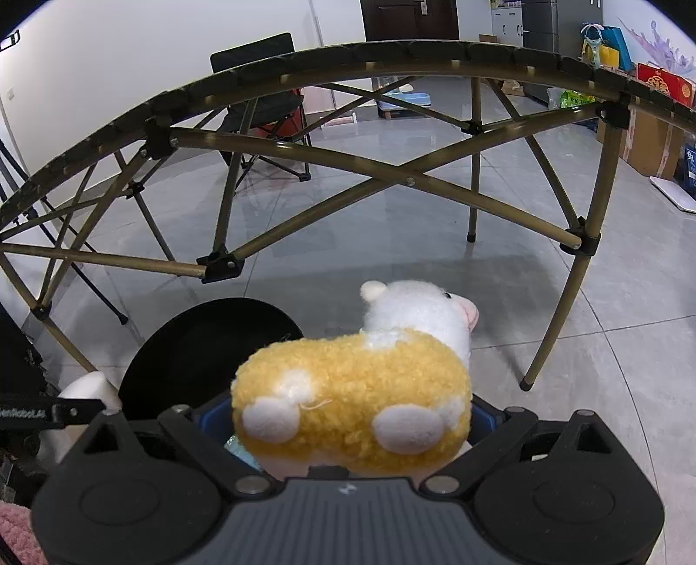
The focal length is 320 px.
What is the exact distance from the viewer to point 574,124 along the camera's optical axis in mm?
1542

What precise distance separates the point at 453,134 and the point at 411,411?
1.622 m

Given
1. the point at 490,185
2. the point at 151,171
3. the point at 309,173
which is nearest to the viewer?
the point at 151,171

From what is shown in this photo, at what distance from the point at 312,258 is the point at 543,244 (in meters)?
0.615

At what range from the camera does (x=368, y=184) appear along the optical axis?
258 mm

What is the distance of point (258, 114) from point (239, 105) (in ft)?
0.446

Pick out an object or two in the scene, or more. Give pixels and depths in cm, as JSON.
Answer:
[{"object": "yellow-and-white plush toy", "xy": [357, 391], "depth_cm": 9.1}, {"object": "grey tiled floor", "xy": [511, 300], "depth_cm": 62.5}, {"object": "black bin", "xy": [191, 352], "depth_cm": 36.2}]

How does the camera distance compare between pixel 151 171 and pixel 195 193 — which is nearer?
pixel 151 171

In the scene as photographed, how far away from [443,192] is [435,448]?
0.699 feet

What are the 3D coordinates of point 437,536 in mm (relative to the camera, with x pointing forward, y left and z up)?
(42, -14, -36)

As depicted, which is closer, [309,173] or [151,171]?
[151,171]

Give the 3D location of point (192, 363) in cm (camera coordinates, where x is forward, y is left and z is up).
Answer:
(37.1, 19.7, -6.2)

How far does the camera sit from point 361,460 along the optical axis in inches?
3.49

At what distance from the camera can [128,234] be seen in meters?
1.148

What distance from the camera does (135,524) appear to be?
1.46 inches

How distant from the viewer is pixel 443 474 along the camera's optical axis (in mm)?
60

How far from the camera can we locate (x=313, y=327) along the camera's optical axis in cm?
65.5

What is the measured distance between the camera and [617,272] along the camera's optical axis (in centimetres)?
63.2
